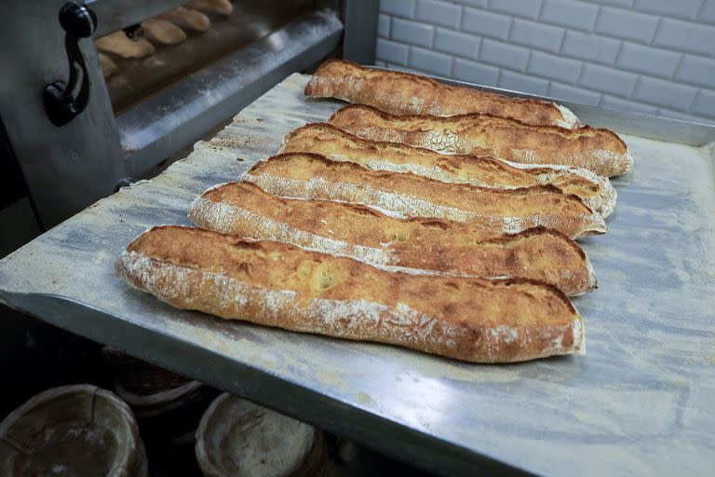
lens-to-golden brown baguette near column 350, row 297 distance	74.8 centimeters
object width the golden brown baguette near column 350, row 297	7.5 centimeters
approx. length of the golden brown baguette near column 350, row 297	47.0 centimeters
